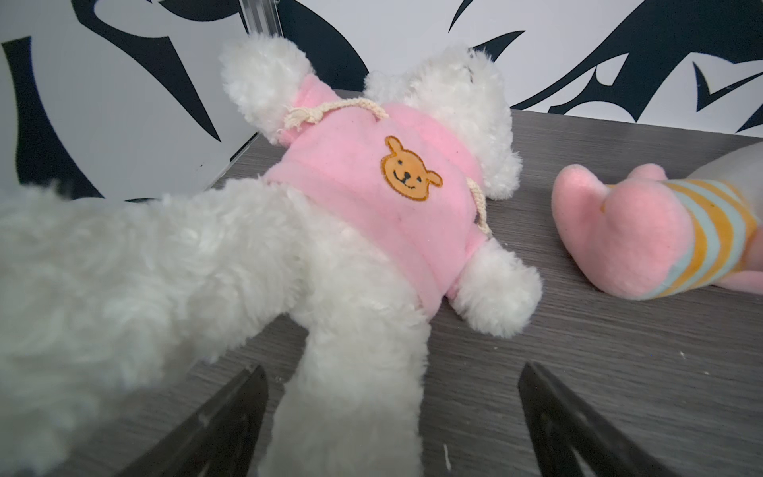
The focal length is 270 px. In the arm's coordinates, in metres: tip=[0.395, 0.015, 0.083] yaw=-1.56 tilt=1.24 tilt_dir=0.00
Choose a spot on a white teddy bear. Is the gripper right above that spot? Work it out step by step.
White teddy bear: at (343, 242)
Spot straight below the gripper: (389, 382)
Offset right in the picture ≈ -0.020 m
Offset up in the picture ≈ 0.044 m
Picture right, in the arm's axes = (cos(yaw), sin(yaw)) = (cos(-1.56), sin(-1.56)) = (0.011, -1.000)
Picture up, in the arm's axes = (-sin(yaw), cos(yaw)) = (1.000, 0.011)
Move = offset right × picture right + offset up × picture up = -0.020 × (0.011, -1.000) + 0.044 × (1.000, 0.011) = (0.044, 0.020) m
Target = tip + move = (0.395, 0.015) + (0.044, 0.020) = (0.439, 0.035) m
Length of the move = √(0.044² + 0.020²) = 0.048 m
Lined up (within 0.02 m)? 0.048 ≥ 0.02, so no
